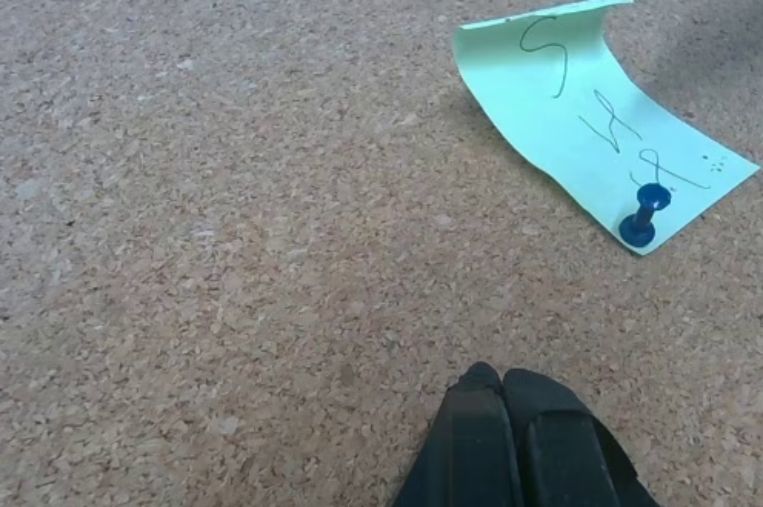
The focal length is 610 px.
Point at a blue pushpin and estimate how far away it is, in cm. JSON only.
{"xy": [653, 195], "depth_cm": 12.7}
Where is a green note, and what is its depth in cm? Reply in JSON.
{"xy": [539, 69], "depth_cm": 16.1}
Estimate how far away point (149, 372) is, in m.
0.103
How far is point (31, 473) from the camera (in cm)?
9.2
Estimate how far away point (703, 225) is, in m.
0.138
